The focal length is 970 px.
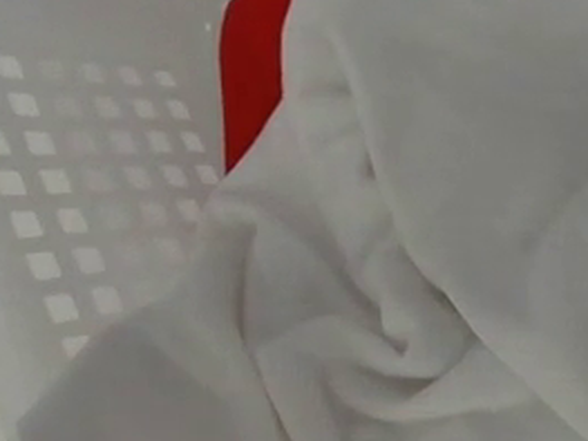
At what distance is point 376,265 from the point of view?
223 mm

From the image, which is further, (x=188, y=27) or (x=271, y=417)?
(x=188, y=27)

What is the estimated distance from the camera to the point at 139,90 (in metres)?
0.277

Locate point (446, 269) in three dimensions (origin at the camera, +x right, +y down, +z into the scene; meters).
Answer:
(0.033, 0.011, 0.213)

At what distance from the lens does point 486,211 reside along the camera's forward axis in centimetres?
21.4

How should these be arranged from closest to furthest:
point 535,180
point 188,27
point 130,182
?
point 535,180, point 130,182, point 188,27

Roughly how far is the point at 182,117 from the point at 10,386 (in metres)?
0.112

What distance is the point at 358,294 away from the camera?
0.738 feet

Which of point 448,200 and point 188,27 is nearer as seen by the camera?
point 448,200

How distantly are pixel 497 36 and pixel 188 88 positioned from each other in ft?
0.340

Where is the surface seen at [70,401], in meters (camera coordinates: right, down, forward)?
(-0.045, 0.037, 0.191)

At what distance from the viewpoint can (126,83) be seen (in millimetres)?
273

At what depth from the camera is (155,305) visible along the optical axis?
22.0 cm

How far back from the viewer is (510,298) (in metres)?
0.206

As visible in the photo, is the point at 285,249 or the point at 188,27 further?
the point at 188,27

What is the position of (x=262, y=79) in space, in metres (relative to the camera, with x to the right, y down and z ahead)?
(-0.009, -0.036, 0.257)

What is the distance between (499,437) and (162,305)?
0.264ft

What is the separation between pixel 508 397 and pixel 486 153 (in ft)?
0.175

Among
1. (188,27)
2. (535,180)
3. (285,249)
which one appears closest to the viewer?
(535,180)

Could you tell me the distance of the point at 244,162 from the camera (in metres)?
0.254

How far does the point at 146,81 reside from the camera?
0.920 ft

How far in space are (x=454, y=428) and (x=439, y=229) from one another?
0.143 ft

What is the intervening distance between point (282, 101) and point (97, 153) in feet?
0.162
